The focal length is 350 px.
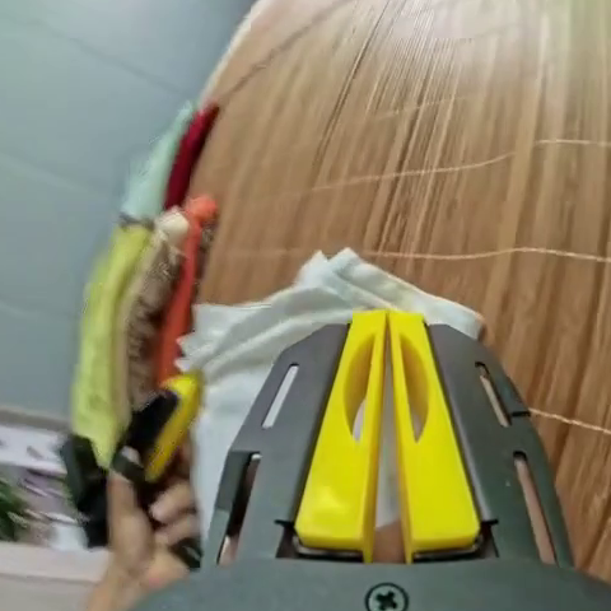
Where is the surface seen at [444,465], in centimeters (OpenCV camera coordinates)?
(2.7, 3.3, 6.4)

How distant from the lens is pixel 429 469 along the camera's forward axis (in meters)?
0.064

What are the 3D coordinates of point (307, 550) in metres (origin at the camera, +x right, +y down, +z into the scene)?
(-0.002, 0.045, 0.058)

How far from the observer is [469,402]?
75 millimetres

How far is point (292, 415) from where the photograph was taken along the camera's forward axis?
8.2cm

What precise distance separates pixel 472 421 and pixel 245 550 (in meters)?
0.055

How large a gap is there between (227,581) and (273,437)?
3.4 cm

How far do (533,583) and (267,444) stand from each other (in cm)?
5.9

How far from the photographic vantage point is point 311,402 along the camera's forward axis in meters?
0.084

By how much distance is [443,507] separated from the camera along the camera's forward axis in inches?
2.22

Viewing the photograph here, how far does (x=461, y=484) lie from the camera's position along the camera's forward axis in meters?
0.059

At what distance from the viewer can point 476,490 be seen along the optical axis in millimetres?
57

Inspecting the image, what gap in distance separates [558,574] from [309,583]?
3.9 centimetres

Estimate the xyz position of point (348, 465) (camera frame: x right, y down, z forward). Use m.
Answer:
(0.008, 0.033, 0.069)

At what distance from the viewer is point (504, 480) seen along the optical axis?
0.057 metres

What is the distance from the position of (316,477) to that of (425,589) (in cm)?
3.2

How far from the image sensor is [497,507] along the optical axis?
2.08 inches
